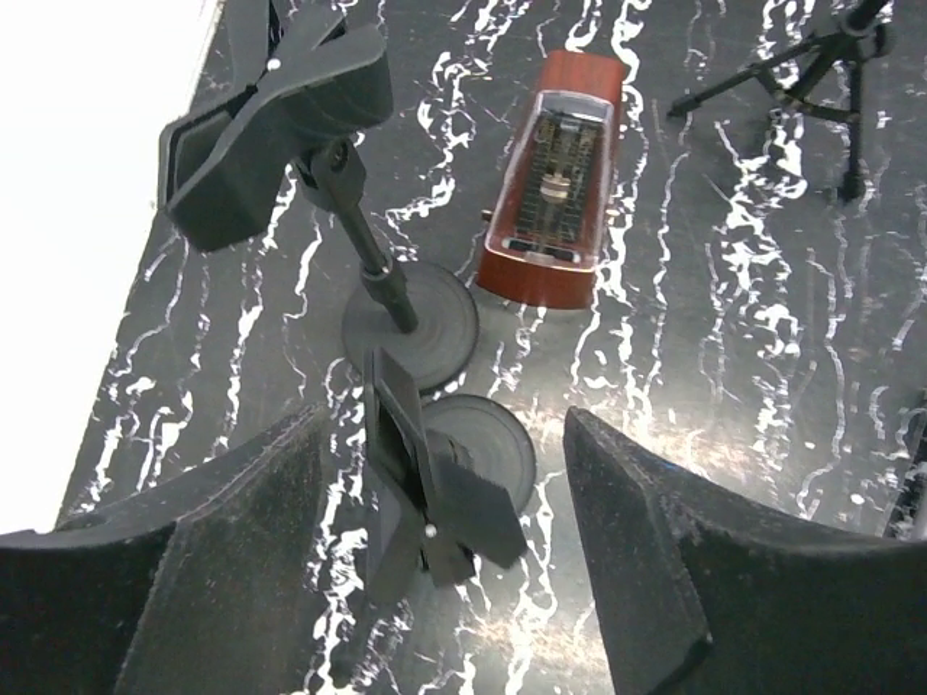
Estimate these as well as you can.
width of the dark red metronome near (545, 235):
6.1 centimeters
